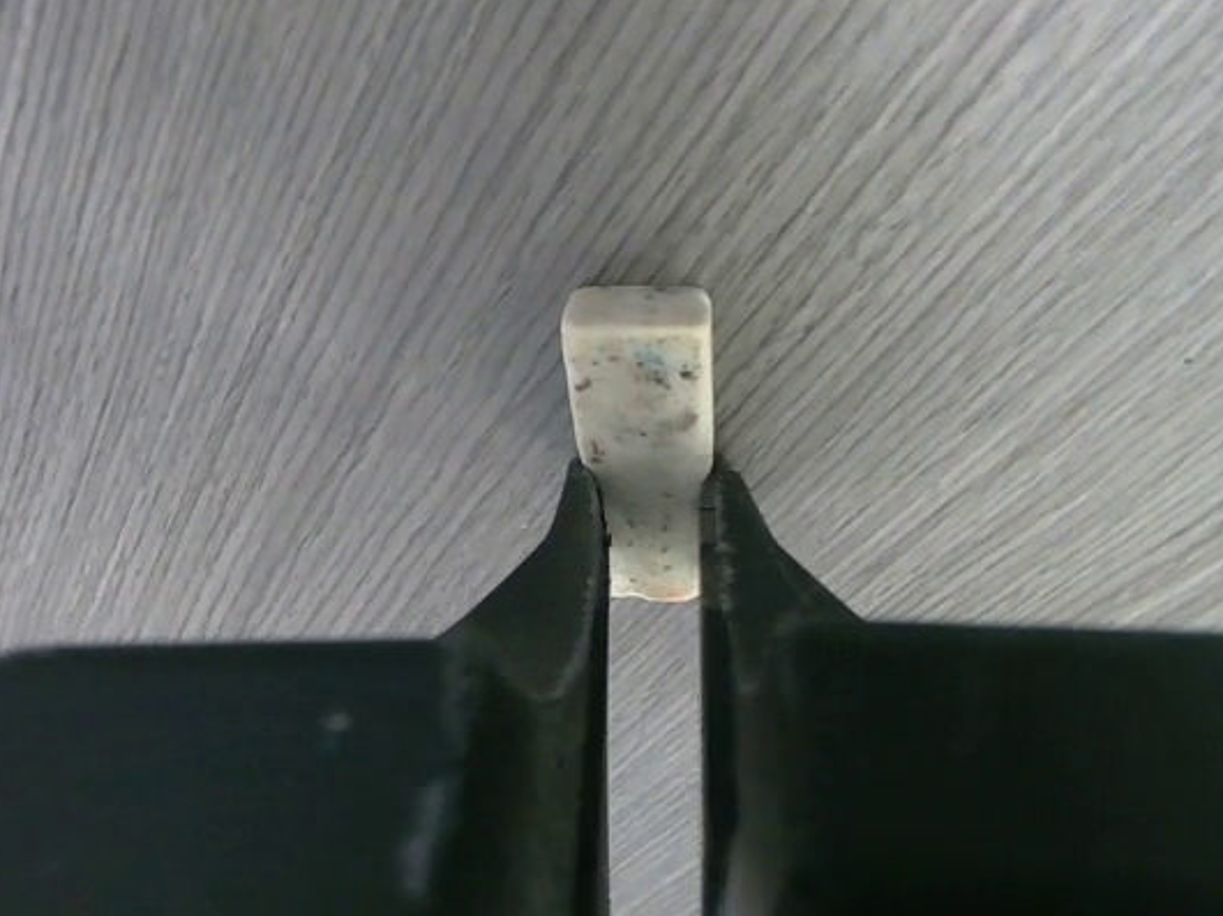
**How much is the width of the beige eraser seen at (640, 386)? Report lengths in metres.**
0.020 metres

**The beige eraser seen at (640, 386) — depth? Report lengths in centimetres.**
12.7 centimetres

